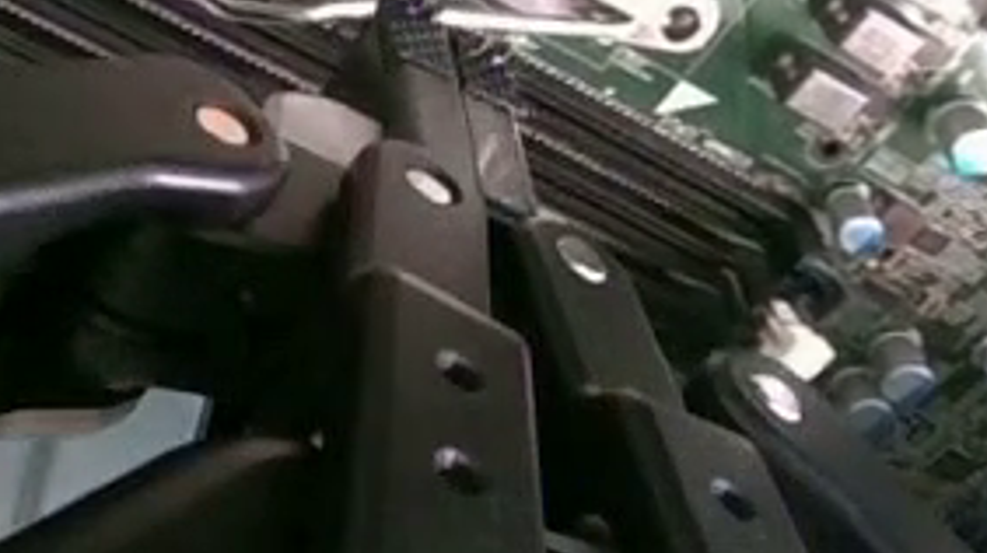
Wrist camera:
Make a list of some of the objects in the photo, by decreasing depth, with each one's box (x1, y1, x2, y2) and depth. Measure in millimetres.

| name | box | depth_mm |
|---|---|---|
| cylindrical capacitor | [826, 368, 900, 444] | 221 |
| cylindrical capacitor | [868, 329, 938, 410] | 215 |
| cylindrical capacitor | [822, 182, 889, 259] | 199 |

